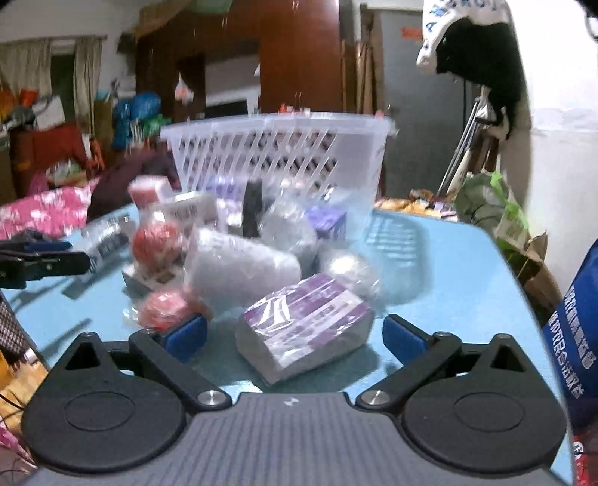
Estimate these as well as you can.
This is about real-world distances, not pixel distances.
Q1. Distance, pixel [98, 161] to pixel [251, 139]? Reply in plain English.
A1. A straight line from pixel [98, 161] to pixel [251, 139] would be 12.1 ft long.

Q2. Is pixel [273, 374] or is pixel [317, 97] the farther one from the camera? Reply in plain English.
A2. Of pixel [273, 374] and pixel [317, 97], the camera is farther from pixel [317, 97].

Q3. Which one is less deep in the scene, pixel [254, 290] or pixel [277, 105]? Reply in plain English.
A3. Between pixel [254, 290] and pixel [277, 105], the lens is nearest to pixel [254, 290].

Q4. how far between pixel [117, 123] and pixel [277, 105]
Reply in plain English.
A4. distance from pixel [117, 123] to pixel [277, 105] is roughly 6.7 ft

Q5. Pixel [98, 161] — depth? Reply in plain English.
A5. In this image, the depth of pixel [98, 161] is roughly 9.2 ft.

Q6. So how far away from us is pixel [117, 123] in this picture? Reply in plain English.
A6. Relative to the camera, pixel [117, 123] sits at a depth of 8.7 ft.

